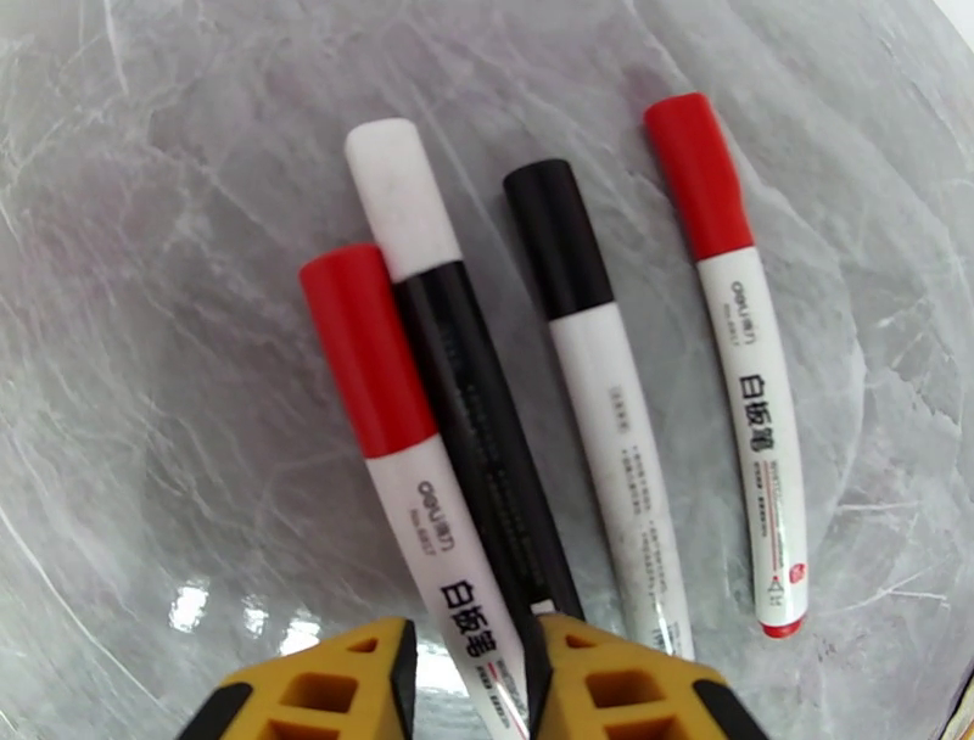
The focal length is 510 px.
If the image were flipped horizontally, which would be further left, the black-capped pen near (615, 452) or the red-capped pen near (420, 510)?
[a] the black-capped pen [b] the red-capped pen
a
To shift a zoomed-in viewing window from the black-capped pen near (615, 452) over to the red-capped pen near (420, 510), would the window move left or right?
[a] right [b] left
b
